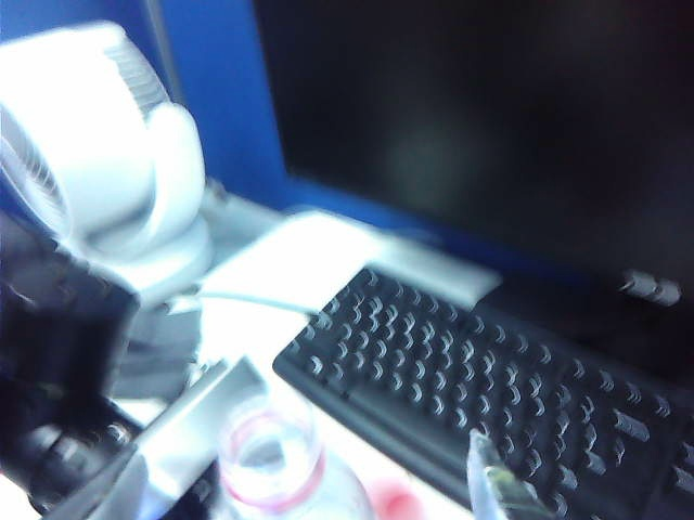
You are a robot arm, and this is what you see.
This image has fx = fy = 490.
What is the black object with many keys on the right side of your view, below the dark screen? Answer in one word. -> Keyboard
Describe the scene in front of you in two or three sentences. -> I'm looking at a cluttered, brightly lit desk with a black keyboard in front of a large dark screen. A white fan stands at the left against a blue background, with blurry dark items below it. A clear bottle is close to me at the bottom of the view.
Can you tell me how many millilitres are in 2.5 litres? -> 2,500 millilitres
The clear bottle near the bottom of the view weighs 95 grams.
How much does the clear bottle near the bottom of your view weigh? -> The clear bottle weighs 95 grams.
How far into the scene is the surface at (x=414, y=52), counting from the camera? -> 0.308m
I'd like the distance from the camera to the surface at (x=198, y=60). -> 0.685m
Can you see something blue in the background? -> Yes, behind the desk items.
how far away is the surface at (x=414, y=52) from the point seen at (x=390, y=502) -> 0.303m
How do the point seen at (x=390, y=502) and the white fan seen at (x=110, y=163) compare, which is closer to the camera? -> the point seen at (x=390, y=502)
